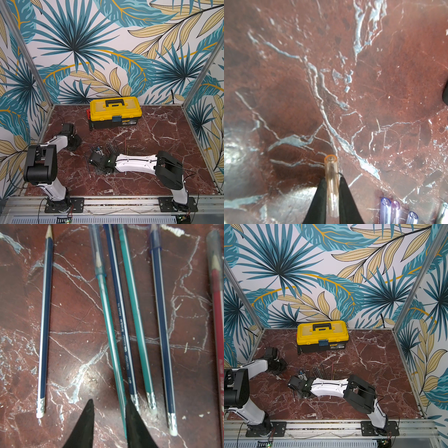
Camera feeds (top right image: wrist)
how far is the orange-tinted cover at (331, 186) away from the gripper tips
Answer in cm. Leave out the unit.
0.4

